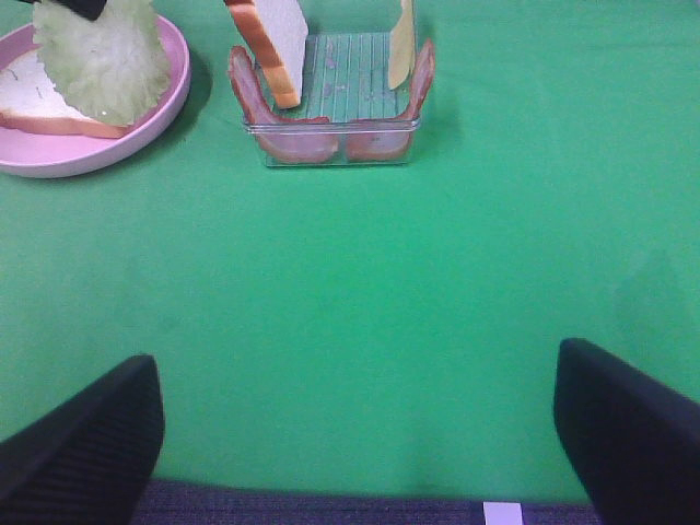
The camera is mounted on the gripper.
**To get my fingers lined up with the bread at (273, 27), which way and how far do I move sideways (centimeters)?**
5.2 centimeters to the left

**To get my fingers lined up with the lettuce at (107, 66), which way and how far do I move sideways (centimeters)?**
18.2 centimeters to the left

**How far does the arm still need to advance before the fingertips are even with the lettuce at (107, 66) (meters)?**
roughly 0.355 meters

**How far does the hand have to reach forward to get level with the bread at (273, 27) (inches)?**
roughly 14.3 inches

